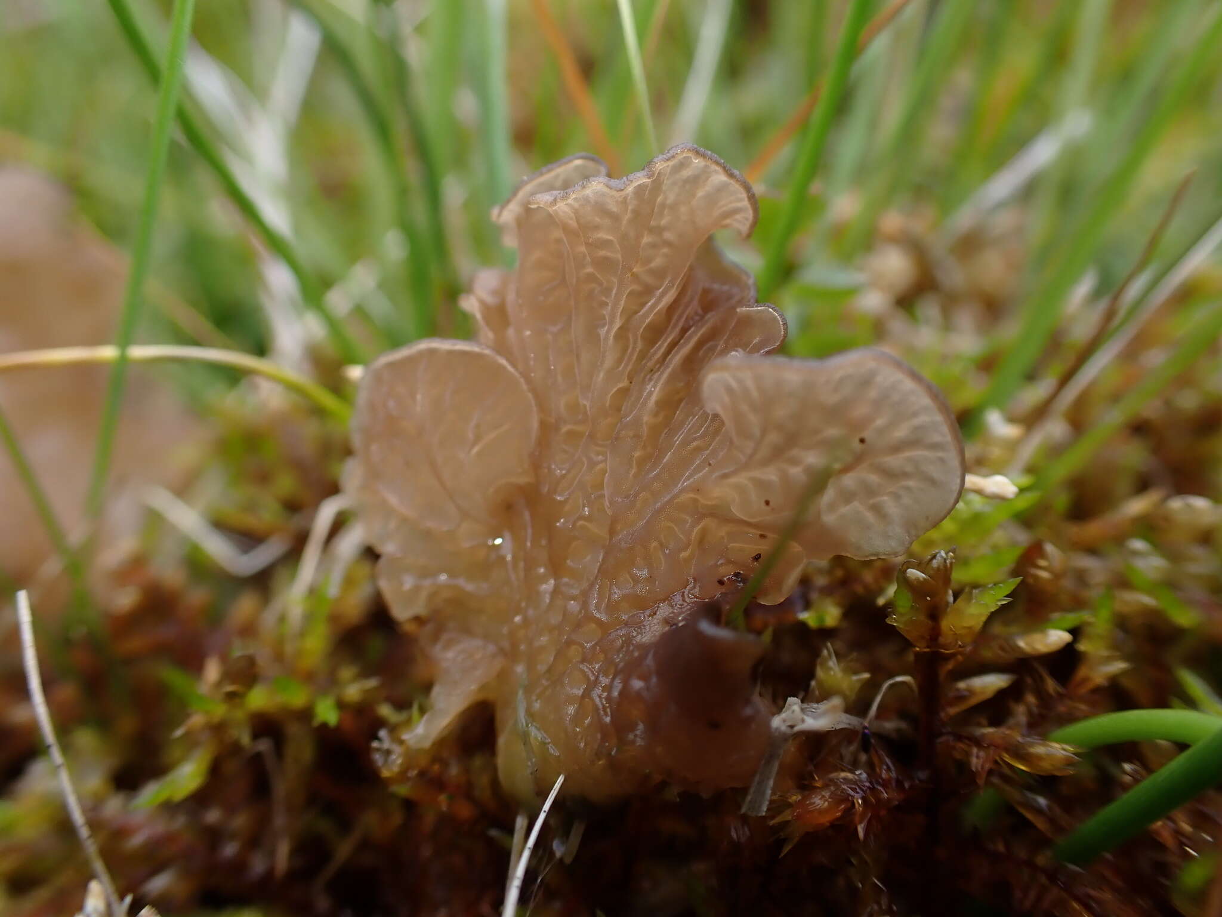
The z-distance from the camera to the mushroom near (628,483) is 4.0 cm.
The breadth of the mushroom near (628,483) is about 2.5 cm.
